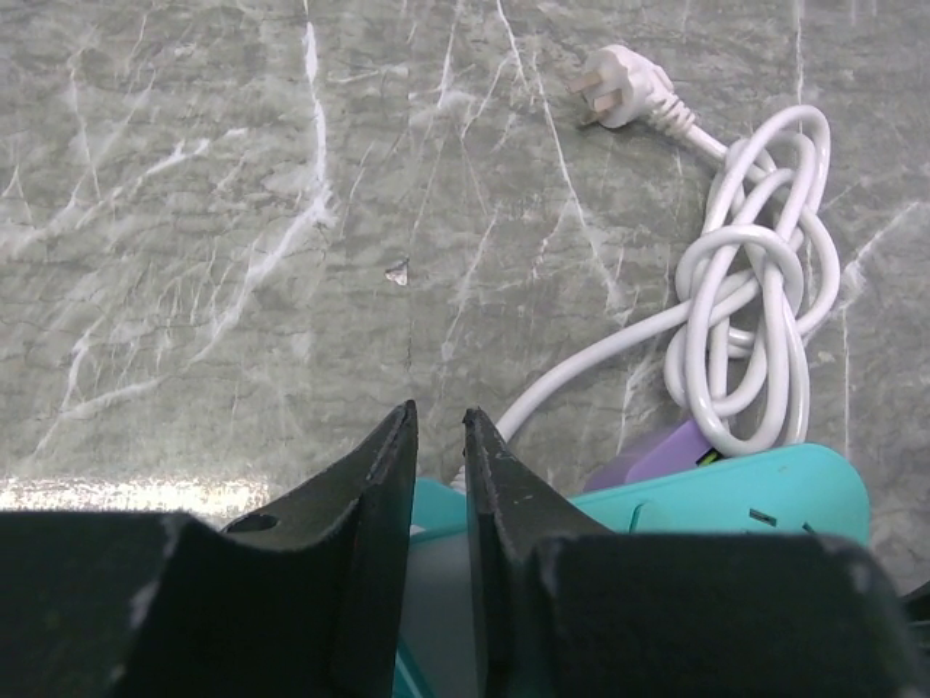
sideways offset the plug near <625, 87> vs gripper
A: 7.9 cm to the left B: 7.9 cm to the right
Answer: B: 7.9 cm to the right
Determine the axial distance between the fingertips and the plug near <625, 87>.
A: 8.8 cm B: 12.6 cm C: 6.1 cm D: 18.1 cm
Answer: D: 18.1 cm
left/right distance from the fingertips to the slim teal power strip near <802, 487>
A: 9.7 cm to the left B: 9.7 cm to the right
Answer: B: 9.7 cm to the right
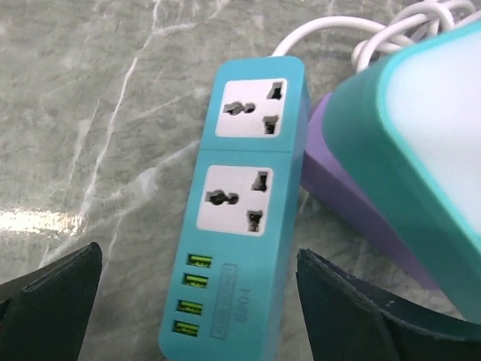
sideways offset the teal power strip near <409, 127> vs gripper
A: 5.5 cm to the left B: 5.5 cm to the right
Answer: B: 5.5 cm to the right
Determine the axial distance between the fingertips and the purple power strip near <325, 178>.
A: 4.1 cm B: 6.5 cm
Answer: B: 6.5 cm
left/right distance from the fingertips to the blue power strip near <219, 330>
(in cm)
Answer: 1.0 cm to the right
